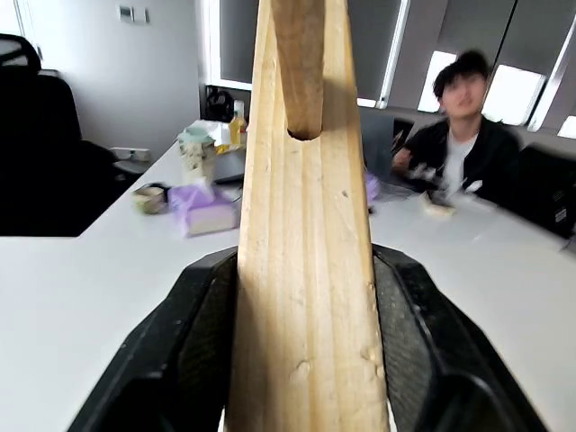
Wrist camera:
**Along the viewing direction, how far away is the point at (x=292, y=105) in centimeters? Number only.**
8.6

**The point at (x=322, y=207) to the point at (x=365, y=337), how far in centimeters? Number only.**
4.0

**Is the point at (x=322, y=207) at less than 6.5 cm from the camera? (Y/N)**
N

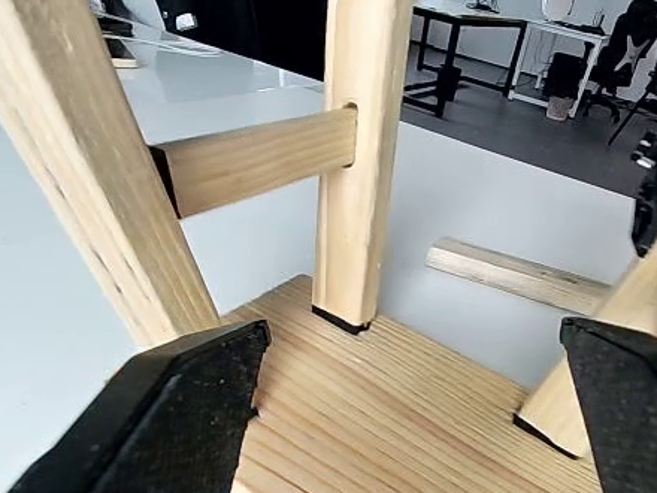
**Along the viewing direction, how far away is the point at (x=217, y=451) in centimeters? Number only.**
7.8

**The point at (x=492, y=296) to the point at (x=217, y=451), how far in centimeters? Number only.**
31.4

**Is the point at (x=427, y=410) at less than 10 cm from the camera? (Y/N)**
N

